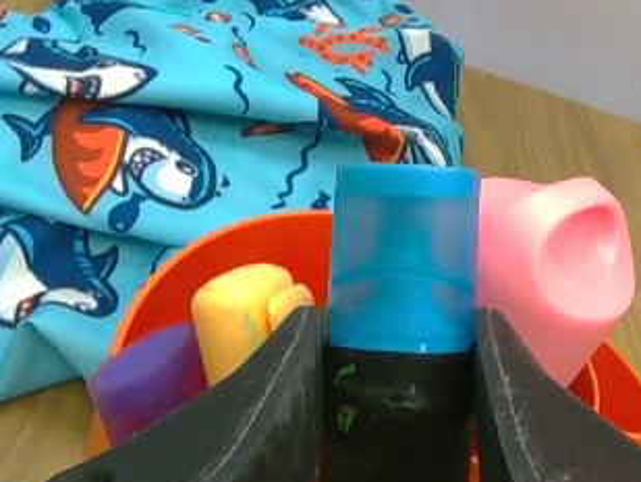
nearest pick (the spot at x=583, y=208, the spot at x=131, y=242):
spot at x=583, y=208
d(the spot at x=583, y=208, the spot at x=299, y=102) (centimetres):
21.3
the spot at x=432, y=98 camera distance (centimetres):
41.9
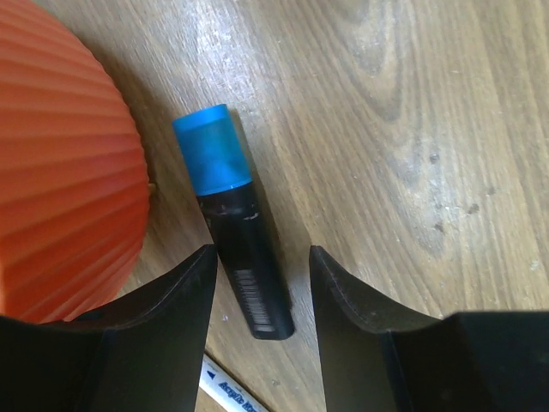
nearest pick (the spot at x=113, y=130, the spot at x=148, y=20):
spot at x=113, y=130
d(the spot at x=14, y=280, the spot at x=184, y=331) (centimetres):
4.6
the spot at x=449, y=312 camera distance (centimetres):
16.2
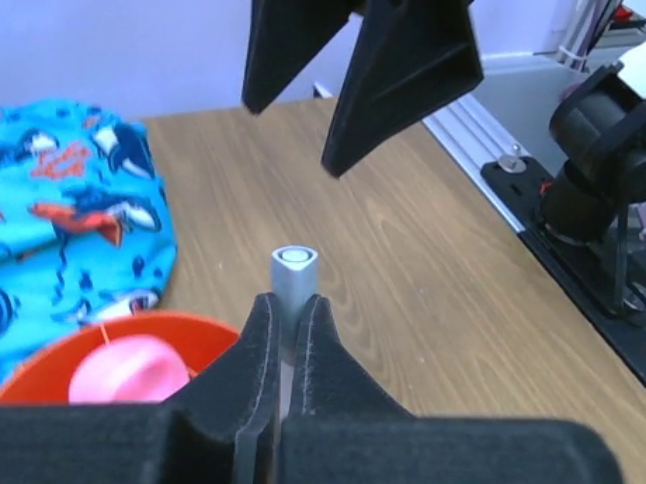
nearest pick (the spot at x=167, y=364, the spot at x=420, y=393):
spot at x=167, y=364
d(the spot at x=638, y=392, the spot at x=47, y=39) (centimetres):
59.3
the spot at x=645, y=307 camera distance (centimetres):
45.6
